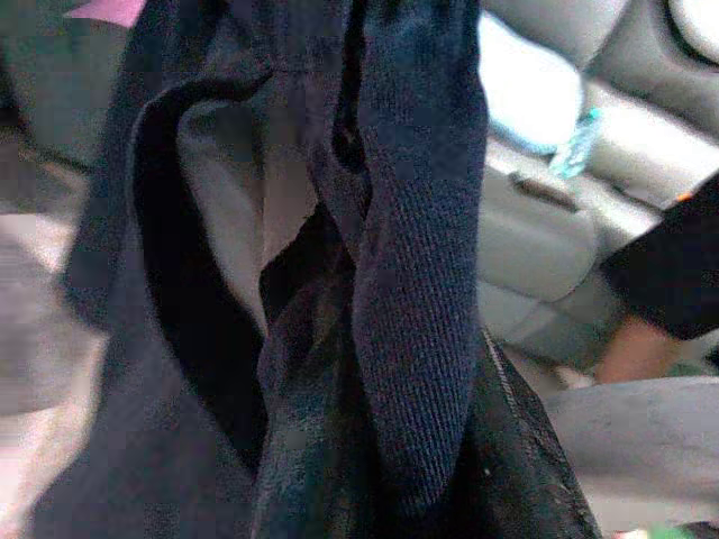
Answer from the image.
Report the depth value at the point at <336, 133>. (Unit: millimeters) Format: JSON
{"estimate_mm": 79}
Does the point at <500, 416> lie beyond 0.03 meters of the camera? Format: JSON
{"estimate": true}
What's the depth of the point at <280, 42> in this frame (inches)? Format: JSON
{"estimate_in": 4.2}
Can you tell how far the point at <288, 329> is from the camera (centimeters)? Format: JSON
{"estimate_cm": 9.7}
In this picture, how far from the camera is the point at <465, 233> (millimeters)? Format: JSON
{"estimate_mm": 60}
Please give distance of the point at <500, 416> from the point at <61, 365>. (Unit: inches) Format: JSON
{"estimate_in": 37.1}
